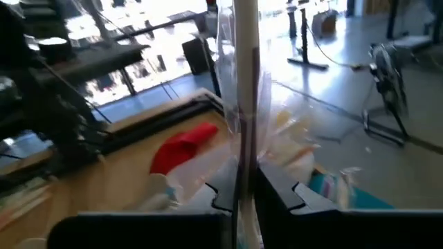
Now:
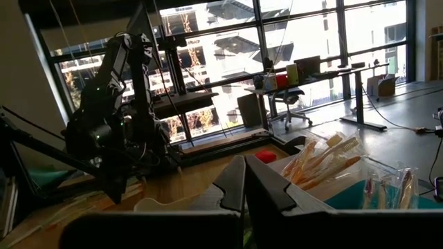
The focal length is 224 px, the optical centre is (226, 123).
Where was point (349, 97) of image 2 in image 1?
[295, 35]
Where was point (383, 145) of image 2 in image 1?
[325, 84]
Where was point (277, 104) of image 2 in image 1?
[224, 46]
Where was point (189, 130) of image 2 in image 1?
[132, 83]
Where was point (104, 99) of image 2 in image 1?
moved
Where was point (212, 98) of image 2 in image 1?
[144, 51]
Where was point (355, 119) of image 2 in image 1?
[301, 59]
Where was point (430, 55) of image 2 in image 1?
out of view
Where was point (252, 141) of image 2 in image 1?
[192, 108]
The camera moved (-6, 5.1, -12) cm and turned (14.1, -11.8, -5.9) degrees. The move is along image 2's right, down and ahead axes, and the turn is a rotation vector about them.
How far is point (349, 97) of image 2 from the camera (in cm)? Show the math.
Match in image 1: (295, 35)
Lens distortion: small
Without the rotation = (295, 35) rotated by (-14.1, 11.8, 5.9) degrees = (350, 99)
Shift in y = 99 - 97 = 2 px, too small to triangulate
Depth by eye ≈ 390.2 cm
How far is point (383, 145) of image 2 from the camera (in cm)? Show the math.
Match in image 1: (325, 84)
Lens distortion: small
Without the rotation = (325, 84) rotated by (-14.1, 11.8, 5.9) degrees = (387, 152)
Shift in y = 152 - 145 = 7 px, too small to triangulate
Depth by eye ≈ 229.0 cm
